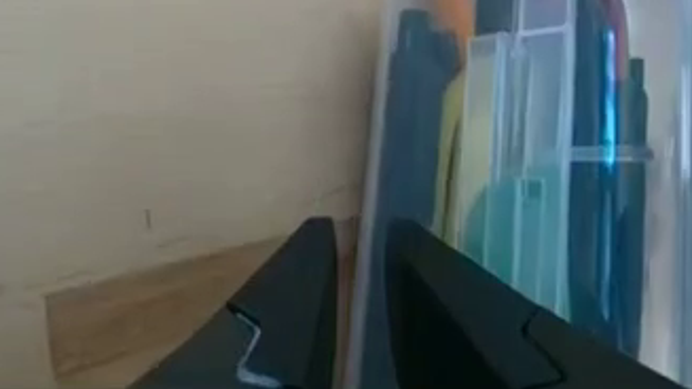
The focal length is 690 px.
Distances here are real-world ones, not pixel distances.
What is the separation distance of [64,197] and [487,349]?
0.052 meters

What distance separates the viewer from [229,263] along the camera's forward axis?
4.00 inches

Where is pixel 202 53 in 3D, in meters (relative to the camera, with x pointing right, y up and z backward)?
(-0.021, 0.021, -0.097)

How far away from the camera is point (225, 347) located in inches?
2.62

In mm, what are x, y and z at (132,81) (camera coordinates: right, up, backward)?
(-29, 15, -89)

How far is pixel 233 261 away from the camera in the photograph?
10.2 cm

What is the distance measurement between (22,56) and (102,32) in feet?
0.037

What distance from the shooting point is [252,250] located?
10.5 cm

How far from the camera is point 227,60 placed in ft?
0.330

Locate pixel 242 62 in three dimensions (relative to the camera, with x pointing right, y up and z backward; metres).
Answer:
(-0.016, 0.020, -0.103)

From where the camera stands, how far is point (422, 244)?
97 mm

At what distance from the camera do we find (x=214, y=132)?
0.099 meters

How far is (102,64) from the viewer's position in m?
0.086

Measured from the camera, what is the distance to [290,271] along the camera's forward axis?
86 millimetres
